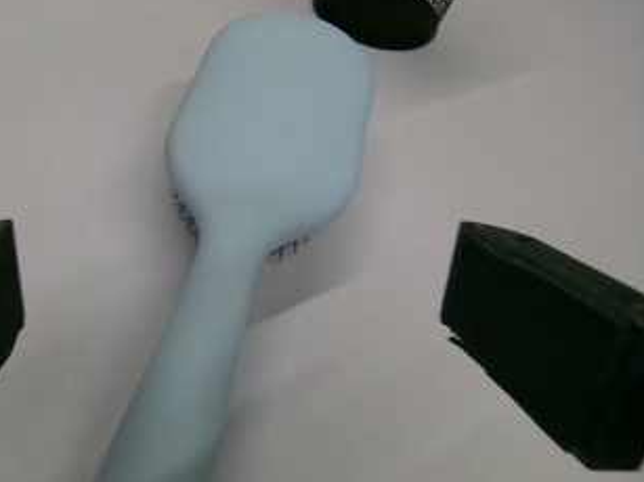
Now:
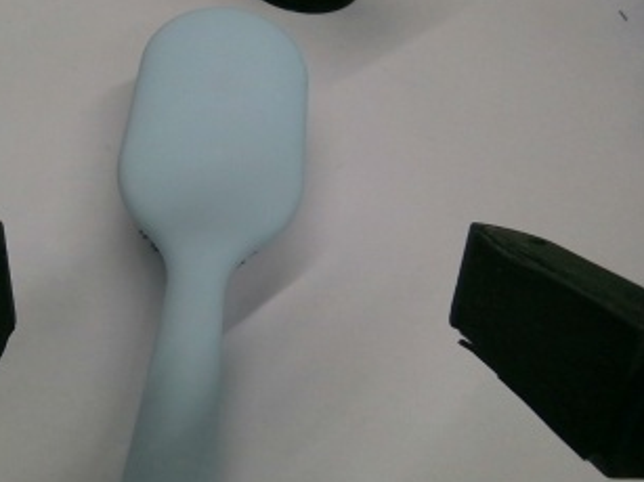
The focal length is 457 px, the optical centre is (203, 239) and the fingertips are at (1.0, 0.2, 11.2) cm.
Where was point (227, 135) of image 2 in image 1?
[283, 121]
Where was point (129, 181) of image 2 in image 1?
[175, 152]
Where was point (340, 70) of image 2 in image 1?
[409, 101]
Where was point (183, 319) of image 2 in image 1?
[208, 288]
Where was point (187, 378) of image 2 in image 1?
[201, 345]
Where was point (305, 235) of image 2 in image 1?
[351, 249]
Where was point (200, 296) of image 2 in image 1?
[230, 268]
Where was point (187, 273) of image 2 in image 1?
[221, 245]
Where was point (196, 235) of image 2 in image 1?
[236, 210]
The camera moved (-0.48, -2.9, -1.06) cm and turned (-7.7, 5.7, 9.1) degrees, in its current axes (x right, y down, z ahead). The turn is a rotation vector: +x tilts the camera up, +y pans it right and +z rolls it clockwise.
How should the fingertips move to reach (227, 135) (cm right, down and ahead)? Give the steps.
In image 1: (283, 121)
Lens distortion: small
Corrected for the turn = (283, 121) rotated by (7.7, -5.7, -9.1) degrees = (214, 46)
Shift in y = 46 - 135 = -89 px
Pixels from centre = 46 - 239 = -193 px
Depth = (focal length × move down - pixels from centre × move ahead) / shift = (457 × (-2.9) - (-193) × (-1.06)) / (-89) = (-1325.3 - 204.58) / (-89) = -1529.88 / (-89) = 17.2 cm
Right of the camera = (x - centre x) × depth / focal length = (227 - 203) × 17.2 / 457 = 0.9 cm
Down from the camera = (y - centre y) × depth / focal length = (135 - 239) × 17.2 / 457 = -3.9 cm
From the fingertips = (right, down, depth) - fingertips = (0.9, -3.9, 17.2) - (1.0, 0.2, 11.2) = (-0.1, -4.1, 6.0) cm
Would the fingertips close on that exact spot? no
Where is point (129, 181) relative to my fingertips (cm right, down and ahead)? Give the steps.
In image 1: (175, 152)
Lens distortion: small
Corrected for the turn = (175, 152) rotated by (7.7, -5.7, -9.1) degrees = (108, 95)
Shift in y = 95 - 181 = -86 px
Pixels from centre = 95 - 239 = -144 px
Depth = (focal length × move down - pixels from centre × move ahead) / shift = (457 × (-2.9) - (-144) × (-1.06)) / (-86) = (-1325.3 - 152.64) / (-86) = -1477.94 / (-86) = 17.2 cm
Right of the camera = (x - centre x) × depth / focal length = (129 - 203) × 17.2 / 457 = -2.8 cm
Down from the camera = (y - centre y) × depth / focal length = (181 - 239) × 17.2 / 457 = -2.2 cm
From the fingertips = (right, down, depth) - fingertips = (-2.8, -2.2, 17.2) - (1.0, 0.2, 11.2) = (-3.8, -2.4, 6.0) cm
Would the fingertips close on that exact spot? no
